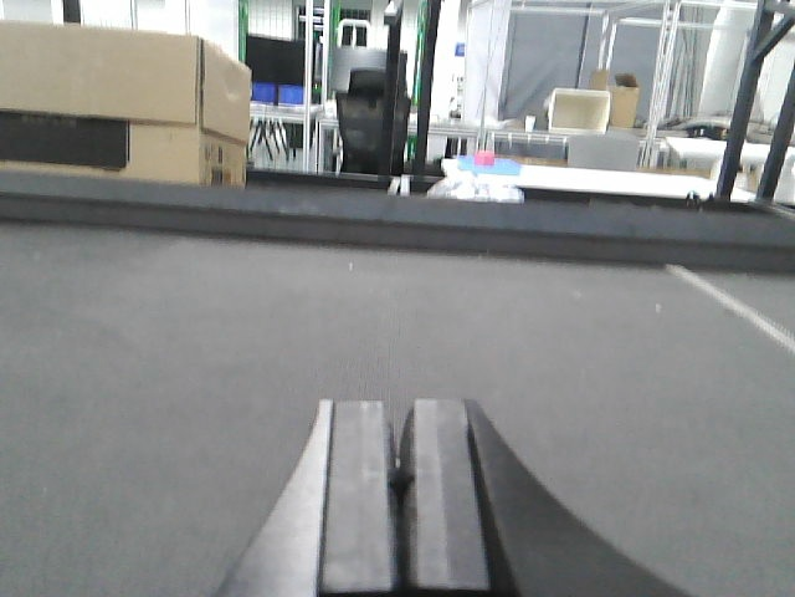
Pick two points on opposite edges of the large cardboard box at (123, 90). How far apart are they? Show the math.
Actual size ≈ 21.4 cm
Edge pixels: (116, 176), (128, 31)
Size in the image = √((128 − 116)² + (176 − 31)²) = 145 px
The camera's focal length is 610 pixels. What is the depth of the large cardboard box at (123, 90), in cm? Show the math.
Distance from the camera = focal length × actual size ÷ size in the image = 610 × 21.4 ÷ 145 = 90.0 cm
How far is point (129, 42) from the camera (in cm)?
90.5
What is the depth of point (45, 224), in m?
0.941
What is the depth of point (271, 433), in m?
0.425
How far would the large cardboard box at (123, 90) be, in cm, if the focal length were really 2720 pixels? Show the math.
Distance from the camera = focal length × actual size ÷ size in the image = 2720 × 21.4 ÷ 145 = 401.4 cm
